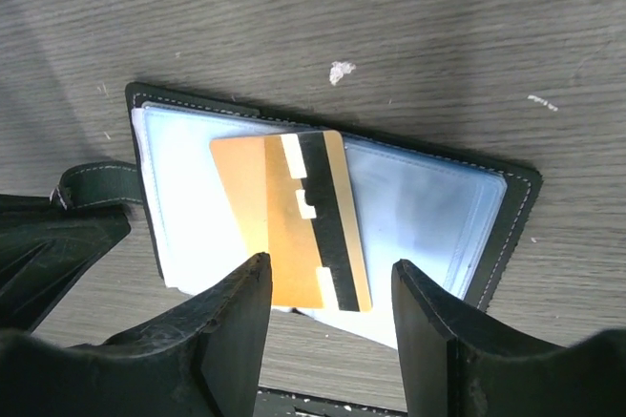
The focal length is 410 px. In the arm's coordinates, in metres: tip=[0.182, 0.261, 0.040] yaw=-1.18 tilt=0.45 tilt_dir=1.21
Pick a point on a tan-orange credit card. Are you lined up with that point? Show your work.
Tan-orange credit card: pixel (284, 178)
Where the gripper would land: (347, 239)
Error right in the image ≈ -0.025 m
Error up in the image ≈ 0.023 m
Image right, in the arm's axes = (cos(yaw), sin(yaw)) = (cos(-1.18), sin(-1.18)) = (0.381, -0.925)
Image up, in the arm's axes = (-sin(yaw), cos(yaw)) = (0.925, 0.381)
Move = error right × image right + error up × image up = -0.025 × (0.381, -0.925) + 0.023 × (0.925, 0.381) = (0.012, 0.032) m
Goal = tip + move = (0.182, 0.261) + (0.012, 0.032) = (0.194, 0.293) m
Distance to move = √(0.012² + 0.032²) = 0.034 m
Lined up (within 0.02 m)? 0.034 ≥ 0.02, so no
